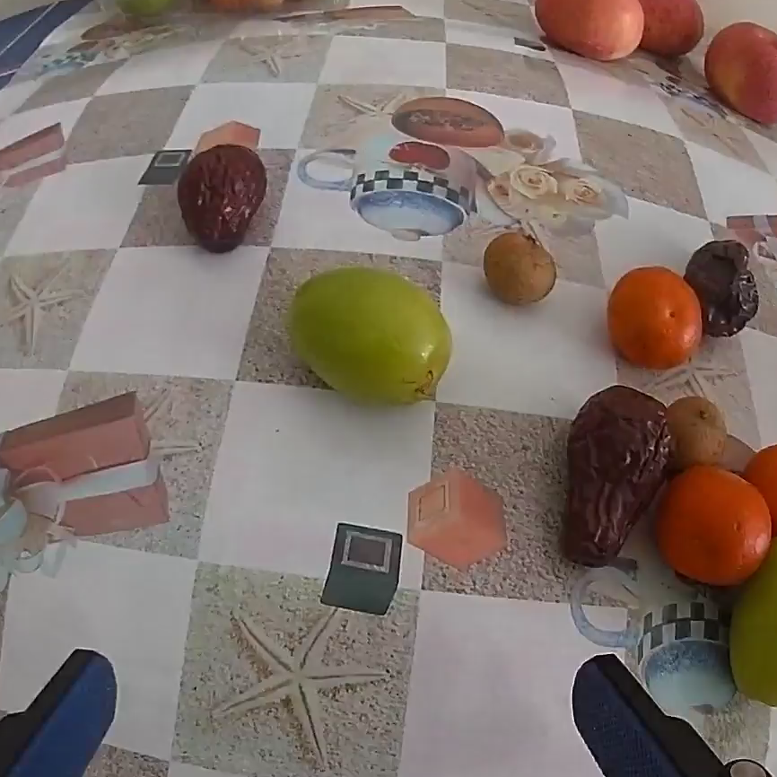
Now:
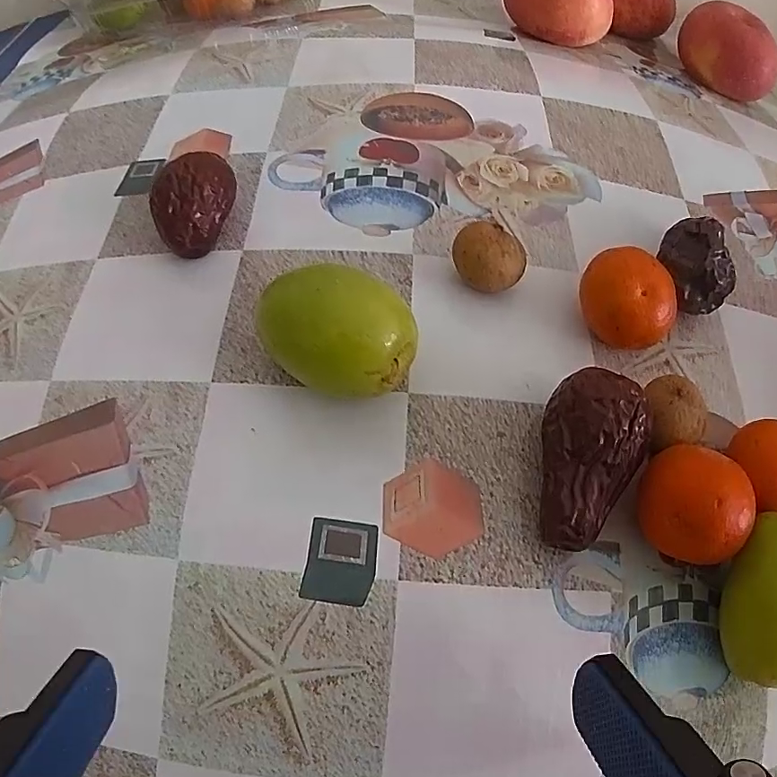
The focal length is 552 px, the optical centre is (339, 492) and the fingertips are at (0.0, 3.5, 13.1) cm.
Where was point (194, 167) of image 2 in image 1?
[226, 160]
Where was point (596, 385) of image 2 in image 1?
[625, 404]
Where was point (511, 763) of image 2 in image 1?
[524, 774]
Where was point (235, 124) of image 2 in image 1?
[264, 118]
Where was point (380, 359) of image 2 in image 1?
[416, 368]
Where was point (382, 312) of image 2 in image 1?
[419, 320]
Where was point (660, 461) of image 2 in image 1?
[681, 482]
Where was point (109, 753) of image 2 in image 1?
[120, 753]
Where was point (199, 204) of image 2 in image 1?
[230, 197]
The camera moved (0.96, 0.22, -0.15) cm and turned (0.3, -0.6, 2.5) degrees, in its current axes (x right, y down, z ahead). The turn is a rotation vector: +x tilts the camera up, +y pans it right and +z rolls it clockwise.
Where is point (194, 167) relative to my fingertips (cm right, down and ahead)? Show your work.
Match in image 1: (226, 160)
Lens distortion: too large to triangulate
Depth ≈ 18.2 cm
Right of the camera ≈ -5.6 cm
Down from the camera ≈ -12.6 cm
From the fingertips = (right, down, depth) − fingertips = (-5.6, -12.6, 18.2) − (0.0, 3.5, 13.1) = (-5.6, -16.1, 5.1) cm
Would the fingertips close on that exact spot? no
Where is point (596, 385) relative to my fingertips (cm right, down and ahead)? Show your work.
Match in image 1: (625, 404)
Lens distortion: too large to triangulate
Depth ≈ 14.6 cm
Right of the camera ≈ 7.5 cm
Down from the camera ≈ -3.1 cm
From the fingertips = (right, down, depth) − fingertips = (7.5, -3.1, 14.6) − (0.0, 3.5, 13.1) = (7.5, -6.6, 1.5) cm
Would the fingertips close on that exact spot? no
